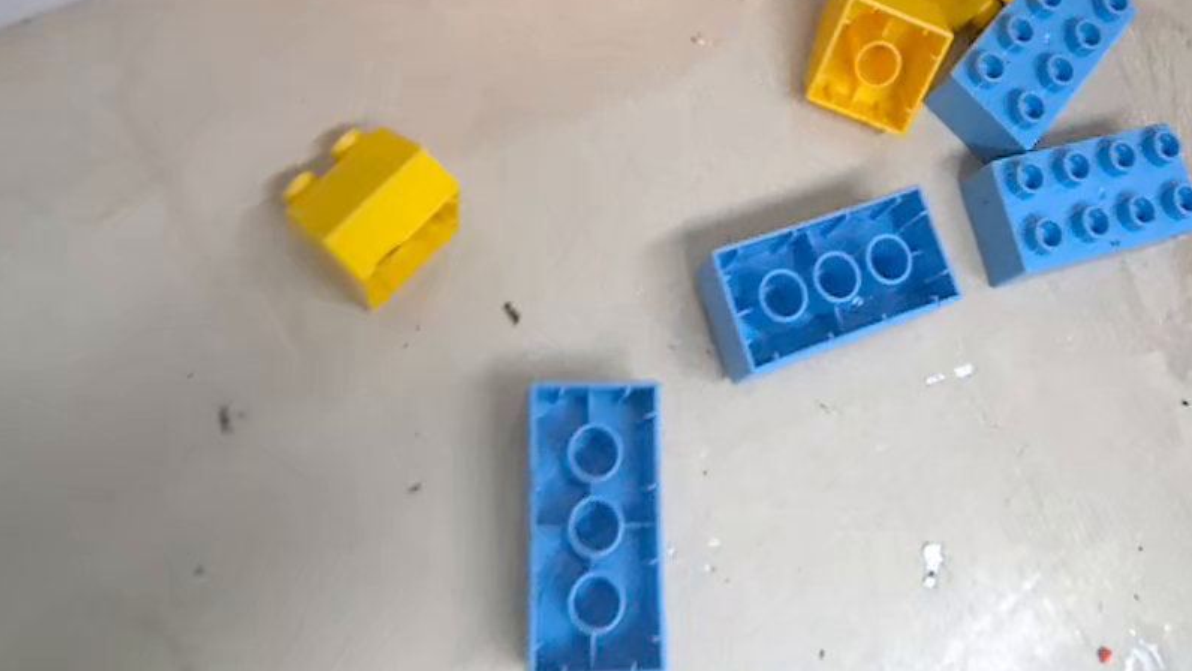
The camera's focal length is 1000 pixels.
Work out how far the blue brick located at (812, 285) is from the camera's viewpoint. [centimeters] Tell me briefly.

Around 26.5 cm.

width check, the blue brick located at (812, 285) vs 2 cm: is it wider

Yes.

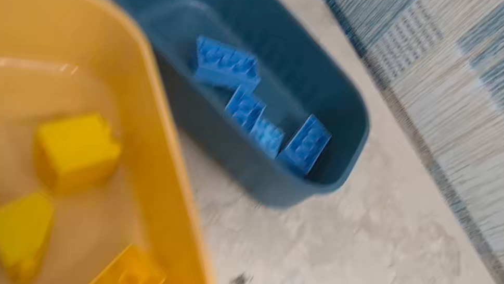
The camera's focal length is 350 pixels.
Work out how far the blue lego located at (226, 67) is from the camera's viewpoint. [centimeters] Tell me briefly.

Around 33.9 cm.

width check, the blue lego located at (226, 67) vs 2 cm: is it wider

Yes.

